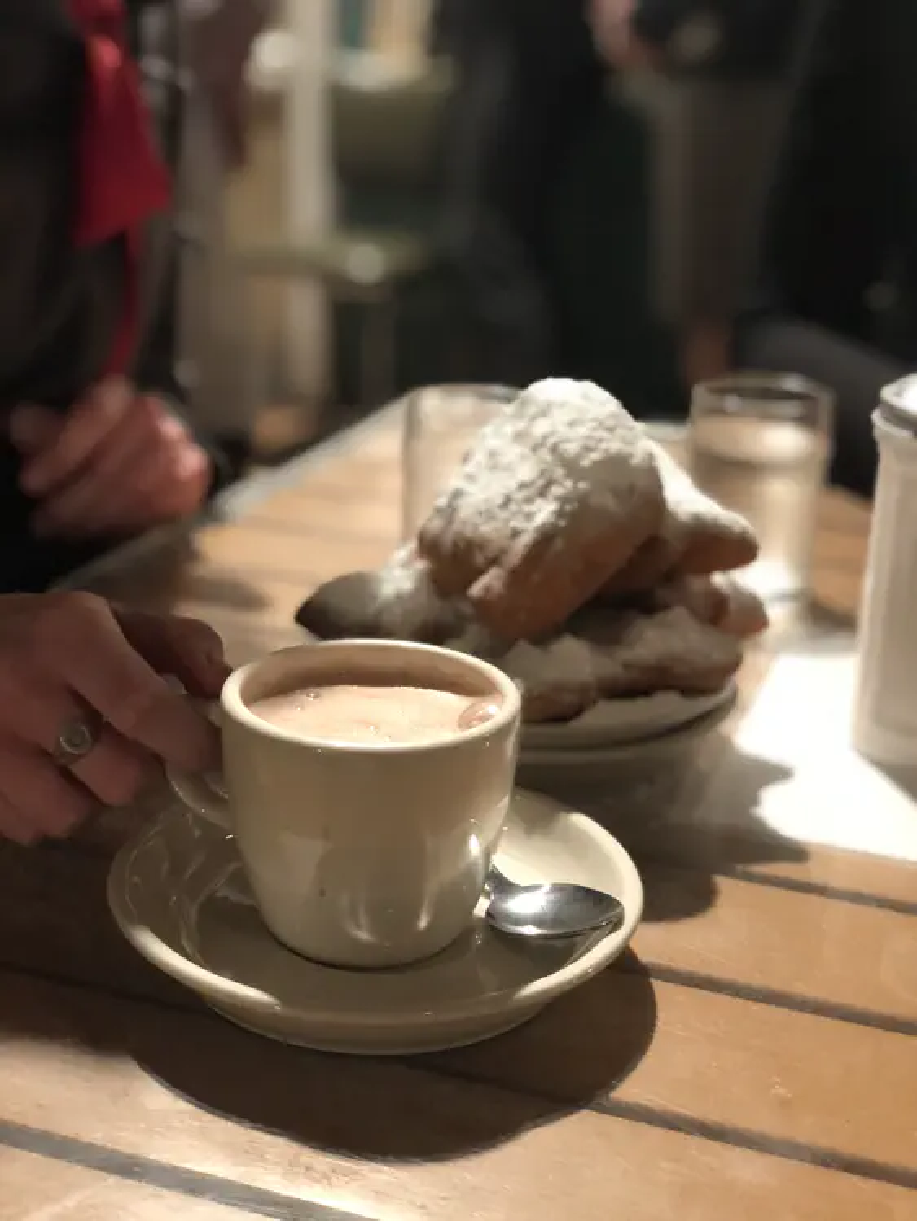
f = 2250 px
Q: How long is the white saucer near [352, 1005], as best you can tell (centimeters)?
A: Somewhere around 14.4 centimeters.
Q: Tell me the width of the drinking glass near [766, 468] in the real world. Use centimeters.
A: Just about 6.2 centimeters.
Q: Is the cup of coffee near [365, 793] small enough across to fit a 5 centimeters opening?
A: no
